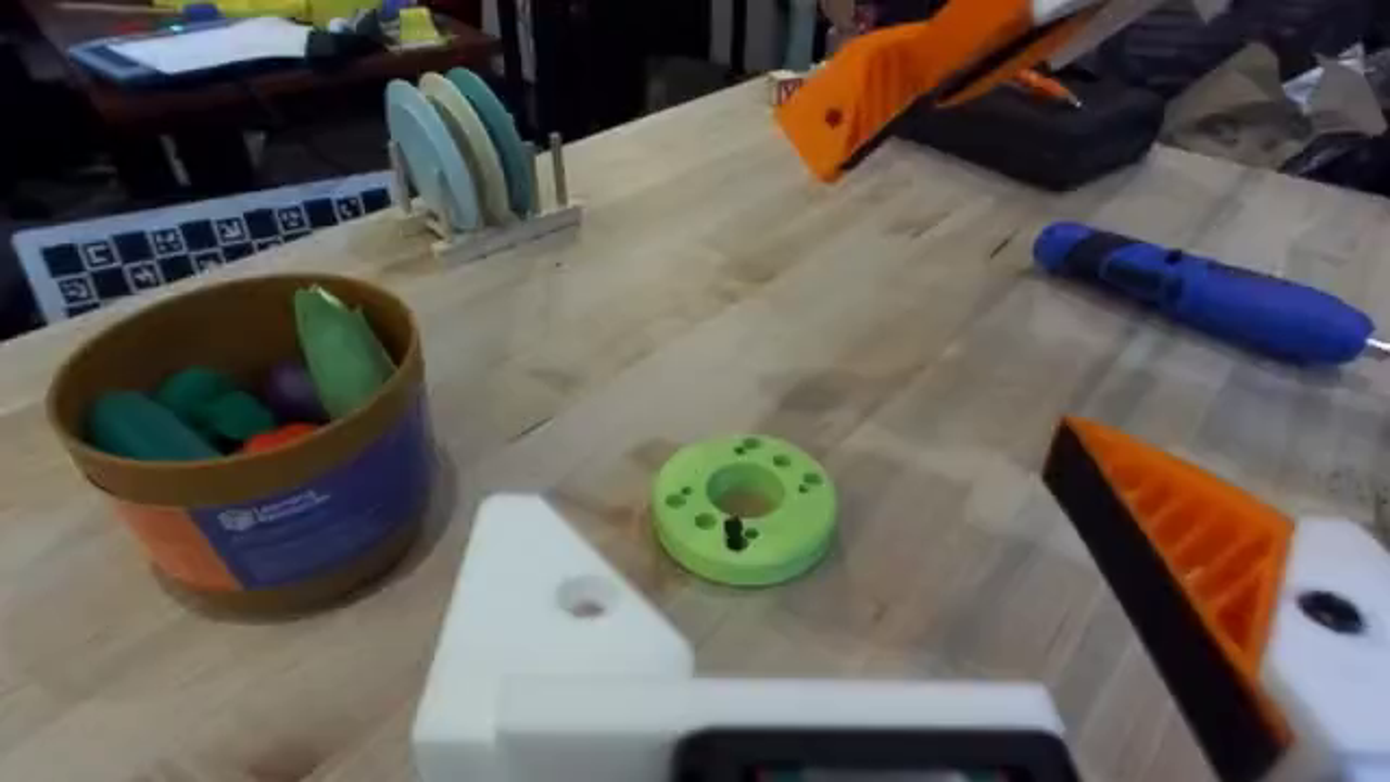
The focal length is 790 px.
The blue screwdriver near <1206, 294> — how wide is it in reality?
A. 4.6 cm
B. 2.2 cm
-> A
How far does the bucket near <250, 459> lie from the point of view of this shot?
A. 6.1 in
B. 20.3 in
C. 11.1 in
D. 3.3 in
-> C
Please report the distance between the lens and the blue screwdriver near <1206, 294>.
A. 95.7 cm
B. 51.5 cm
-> B
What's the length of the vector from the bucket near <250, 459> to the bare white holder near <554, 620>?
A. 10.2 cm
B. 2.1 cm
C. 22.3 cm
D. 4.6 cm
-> C
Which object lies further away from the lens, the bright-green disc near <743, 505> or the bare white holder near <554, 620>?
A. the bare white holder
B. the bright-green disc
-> B
